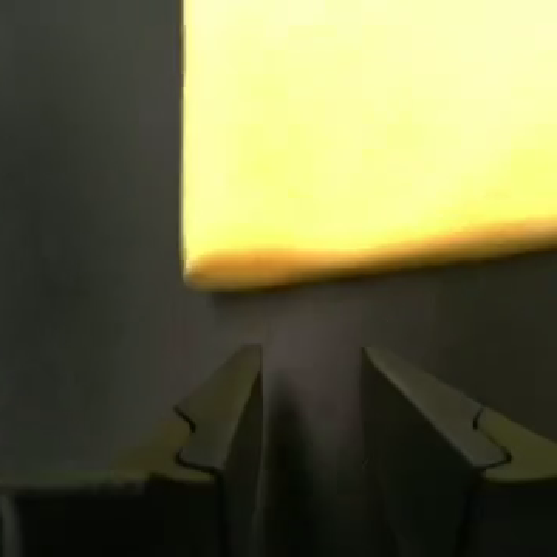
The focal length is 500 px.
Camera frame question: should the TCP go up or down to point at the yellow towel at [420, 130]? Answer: up
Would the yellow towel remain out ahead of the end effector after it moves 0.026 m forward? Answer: Yes
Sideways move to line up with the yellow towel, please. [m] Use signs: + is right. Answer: +0.029
